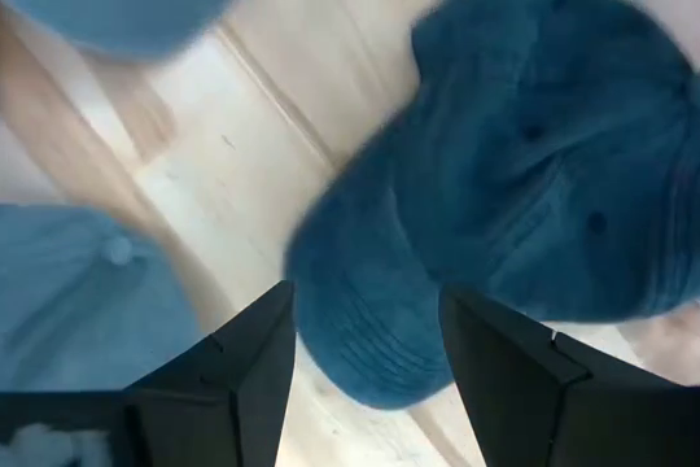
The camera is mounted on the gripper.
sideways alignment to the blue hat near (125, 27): 13 cm left.
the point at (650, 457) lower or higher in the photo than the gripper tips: Lower.
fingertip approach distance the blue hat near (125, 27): 16 cm.
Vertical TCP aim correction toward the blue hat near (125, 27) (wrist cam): Up.
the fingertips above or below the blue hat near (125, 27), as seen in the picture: Below.
